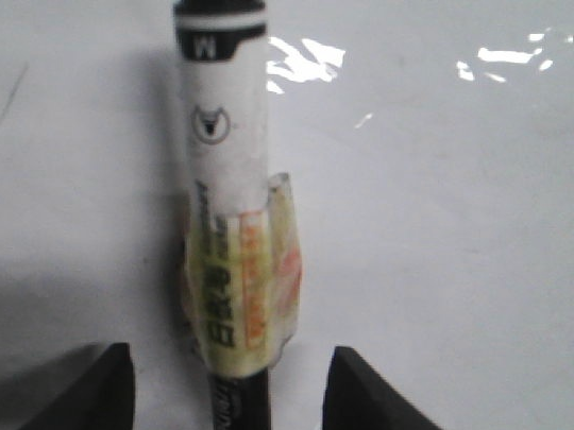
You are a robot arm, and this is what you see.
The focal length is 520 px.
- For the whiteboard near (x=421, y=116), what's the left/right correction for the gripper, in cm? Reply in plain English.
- Should be 4.5 cm right.
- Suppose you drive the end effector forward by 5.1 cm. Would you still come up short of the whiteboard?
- no
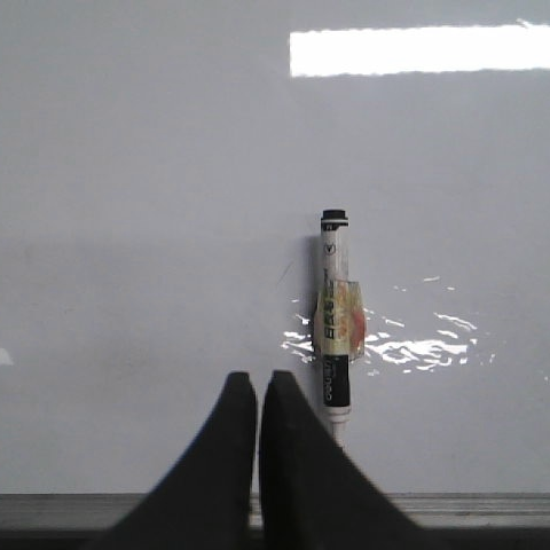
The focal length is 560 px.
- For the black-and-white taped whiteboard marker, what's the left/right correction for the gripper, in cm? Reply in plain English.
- Should be 4.2 cm right.
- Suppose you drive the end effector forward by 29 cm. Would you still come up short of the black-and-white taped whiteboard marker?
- no
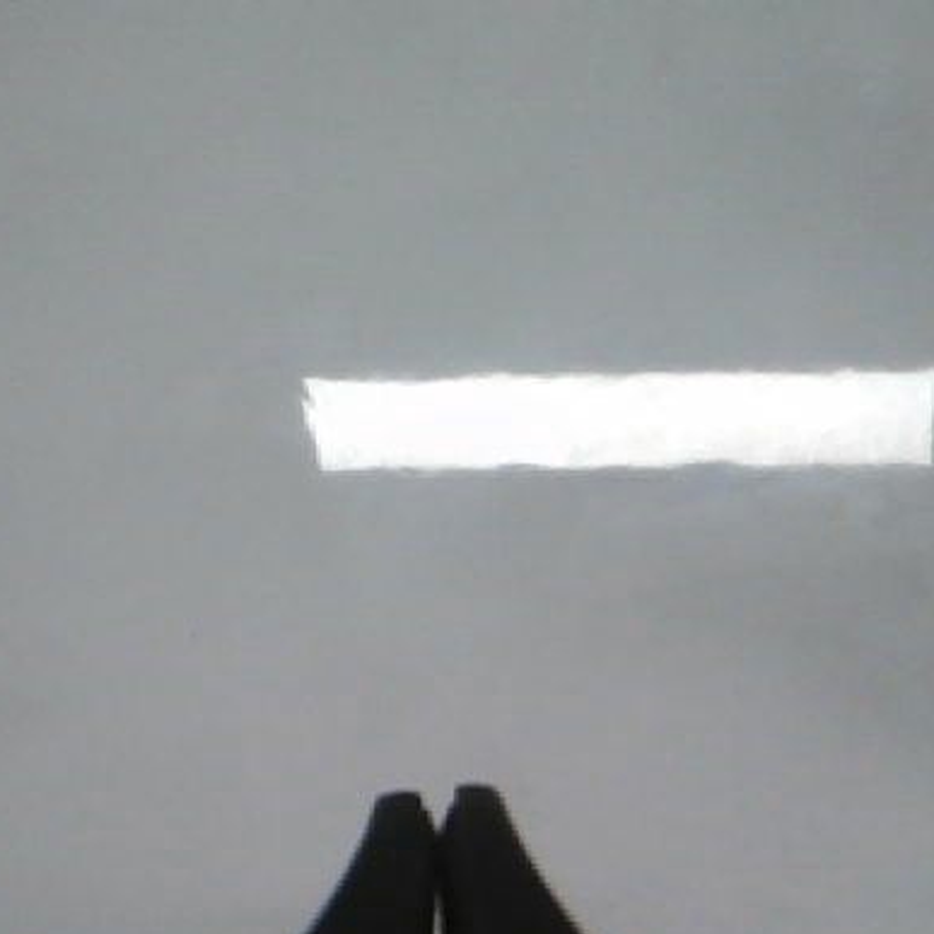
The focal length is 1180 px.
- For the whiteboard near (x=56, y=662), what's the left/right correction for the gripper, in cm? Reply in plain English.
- Should be 9.9 cm left.
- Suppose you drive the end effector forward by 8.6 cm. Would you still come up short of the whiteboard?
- yes
